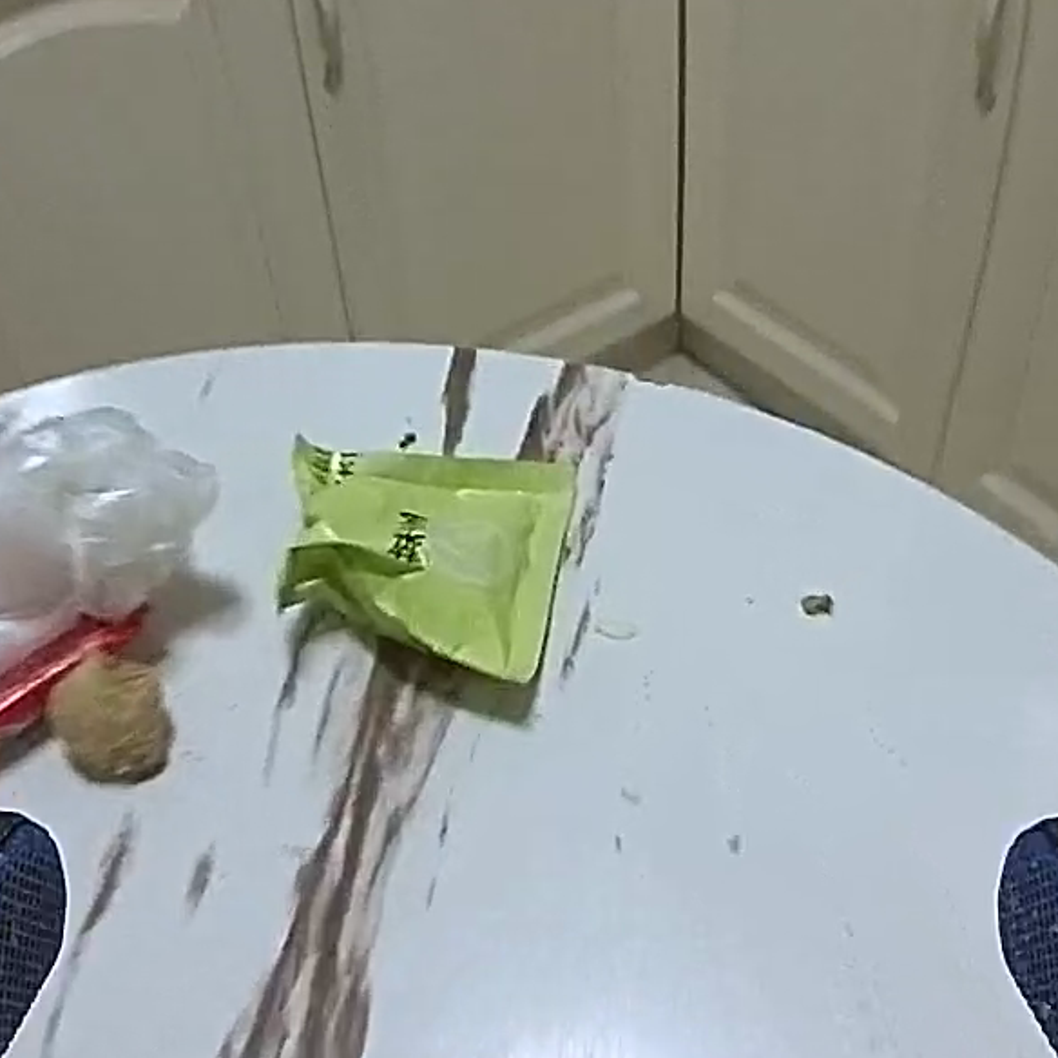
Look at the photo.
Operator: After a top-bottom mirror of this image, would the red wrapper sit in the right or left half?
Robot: Left
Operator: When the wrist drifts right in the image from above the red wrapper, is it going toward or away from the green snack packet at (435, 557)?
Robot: Toward
